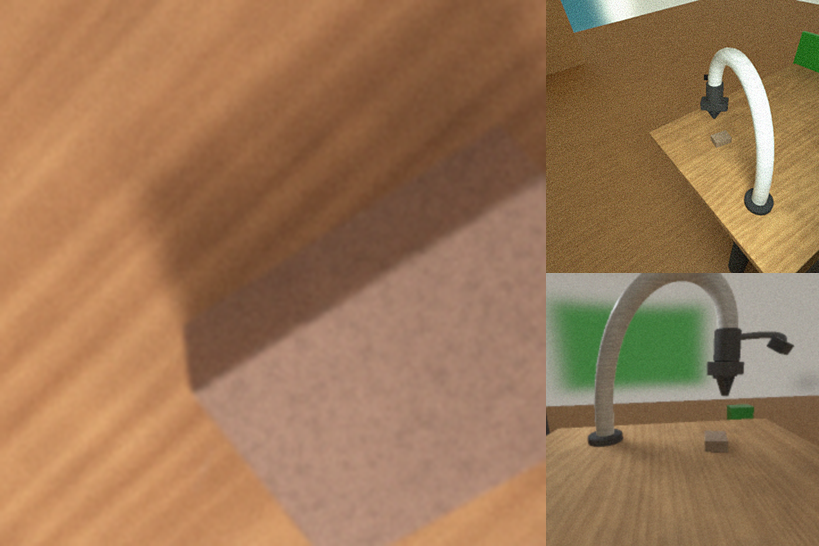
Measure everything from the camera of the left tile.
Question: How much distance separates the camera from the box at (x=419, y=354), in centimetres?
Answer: 21.8 centimetres

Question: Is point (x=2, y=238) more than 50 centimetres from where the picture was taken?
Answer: No

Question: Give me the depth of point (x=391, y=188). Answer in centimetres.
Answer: 23.5 centimetres

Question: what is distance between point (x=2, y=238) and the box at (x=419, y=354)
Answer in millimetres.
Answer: 81 millimetres

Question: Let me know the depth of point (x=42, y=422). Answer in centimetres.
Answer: 24.6 centimetres

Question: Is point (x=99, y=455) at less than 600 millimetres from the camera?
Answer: Yes

